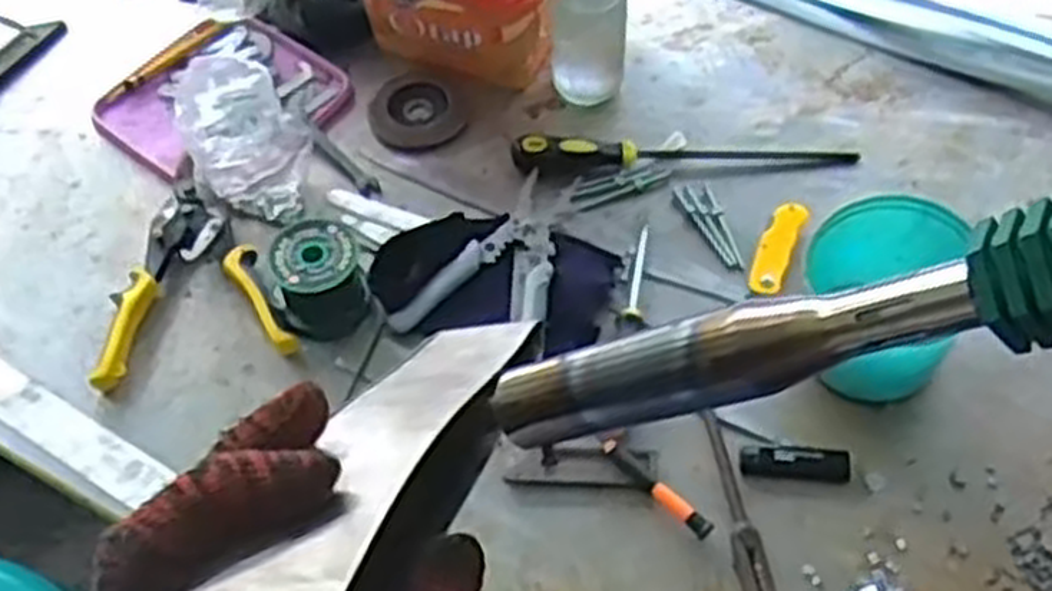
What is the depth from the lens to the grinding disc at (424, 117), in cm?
102.1
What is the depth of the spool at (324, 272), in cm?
88.2
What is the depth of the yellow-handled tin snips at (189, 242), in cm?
91.2
